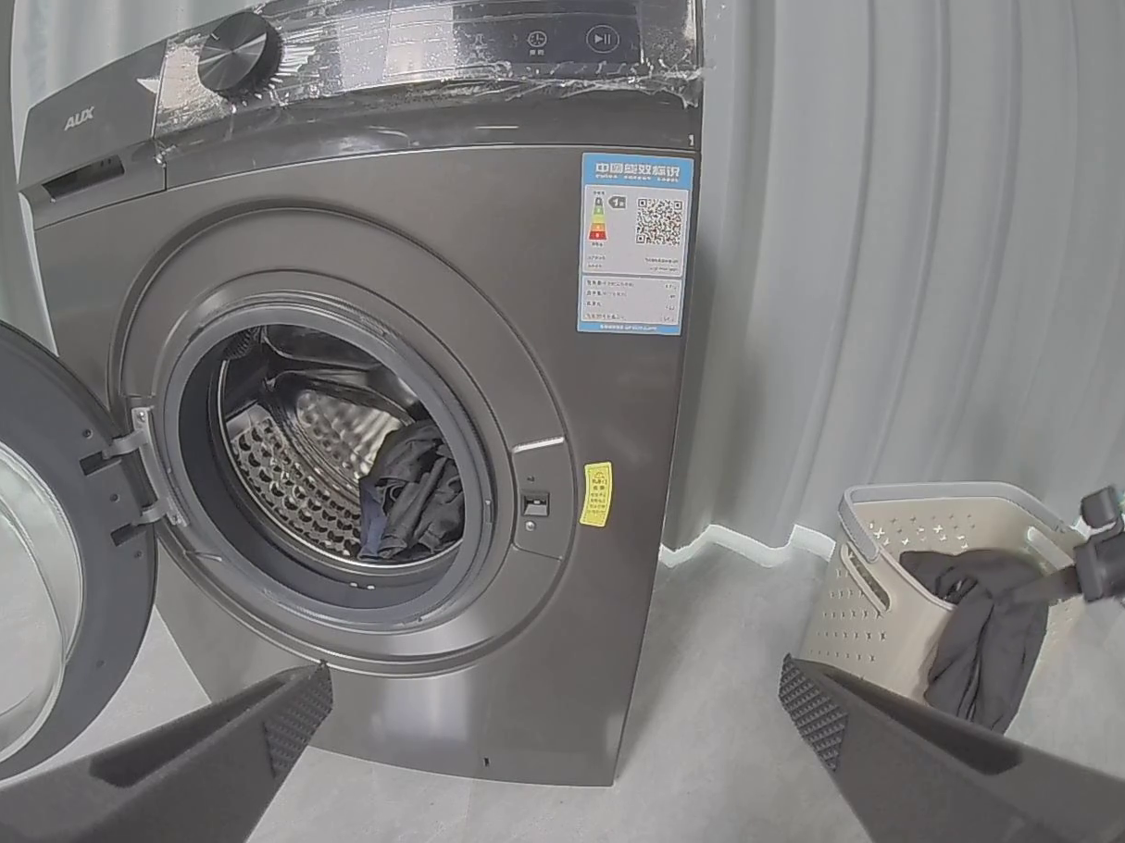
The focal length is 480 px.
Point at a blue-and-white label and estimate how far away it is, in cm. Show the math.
Location: (635, 243)
Edge pixels: (630, 333), (639, 154)
Span in pixels = √((639 - 630)² + (333 - 154)²) = 179 px
Physical span ≈ 10.9 cm
Depth = focal length · physical span / span in pixels = 480 · 10.9 / 179 = 29.2 cm
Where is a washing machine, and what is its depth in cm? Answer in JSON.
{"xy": [397, 184], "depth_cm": 27.2}
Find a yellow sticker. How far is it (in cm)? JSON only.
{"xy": [599, 493], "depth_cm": 34.9}
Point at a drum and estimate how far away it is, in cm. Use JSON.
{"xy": [296, 457], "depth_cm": 69.5}
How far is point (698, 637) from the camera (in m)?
0.807
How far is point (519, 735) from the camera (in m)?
0.495
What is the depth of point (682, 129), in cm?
24.7
